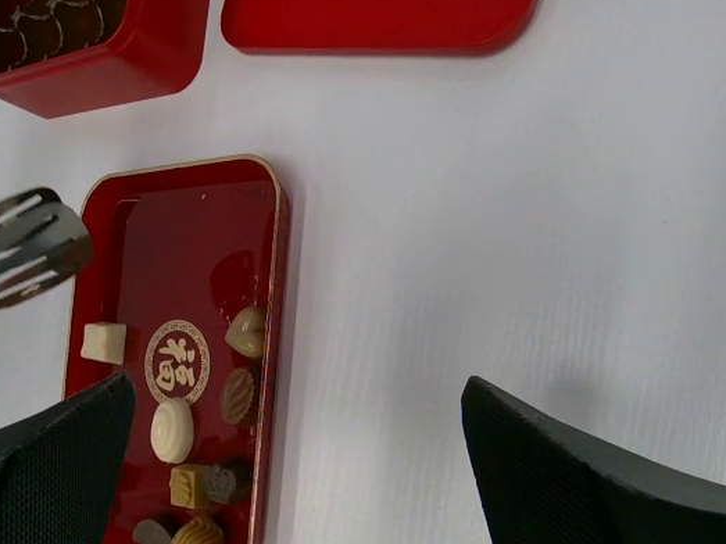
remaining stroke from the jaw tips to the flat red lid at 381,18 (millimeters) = 217
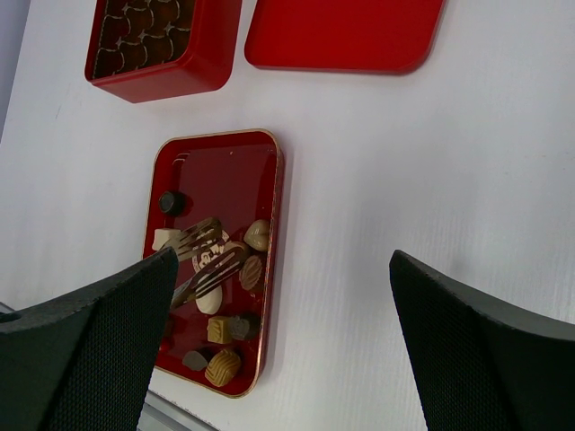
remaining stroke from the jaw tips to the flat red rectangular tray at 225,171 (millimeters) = 183
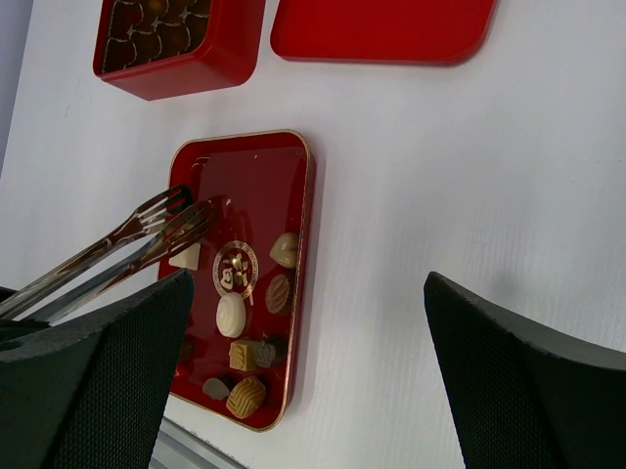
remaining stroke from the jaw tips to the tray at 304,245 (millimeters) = 104
